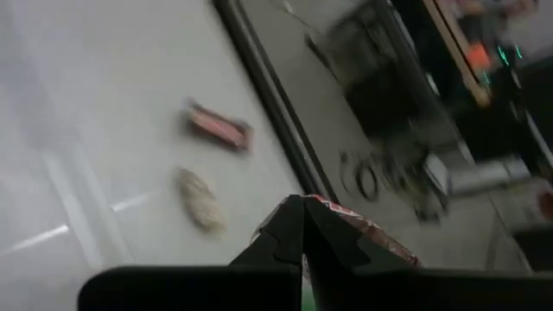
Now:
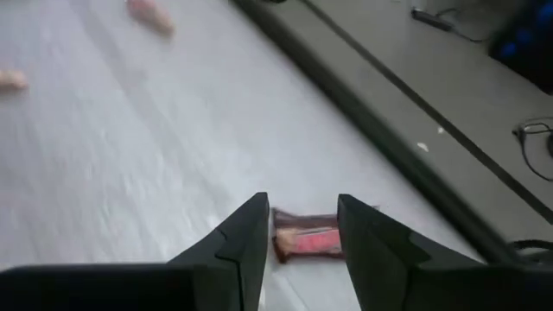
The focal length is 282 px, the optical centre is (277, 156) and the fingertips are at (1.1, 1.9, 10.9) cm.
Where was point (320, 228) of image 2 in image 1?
[218, 119]
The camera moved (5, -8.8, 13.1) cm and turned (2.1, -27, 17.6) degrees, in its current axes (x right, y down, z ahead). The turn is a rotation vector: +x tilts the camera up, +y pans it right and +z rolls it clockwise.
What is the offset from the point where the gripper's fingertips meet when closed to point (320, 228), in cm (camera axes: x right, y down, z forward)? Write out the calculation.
In image 1: (218, 119)
Lens distortion: small
Corrected for the turn = (218, 119) rotated by (-2.1, 27, -17.6) degrees = (344, 128)
Parallax in y = 128 − 228 = -100 px
Pixels from centre = 128 − 156 = -28 px
Depth = (focal length × move down − pixels from centre × move ahead) / parallax = (282 × (-8.8) − (-28) × 13.1) / (-100) = (-2481.6 − (-366.8)) / (-100) = -2114.8 / (-100) = 21.1 cm
Right of the camera = (x − centre x) × depth / focal length = (320 − 277) × 21.1 / 282 = 3.2 cm
Down from the camera = (y − centre y) × depth / focal length = (228 − 156) × 21.1 / 282 = 5.4 cm
From the fingertips = (right, down, depth) − fingertips = (3.2, 5.4, 21.1) − (1.1, 1.9, 10.9) = (2.1, 3.5, 10.2) cm
Between the fingers? no
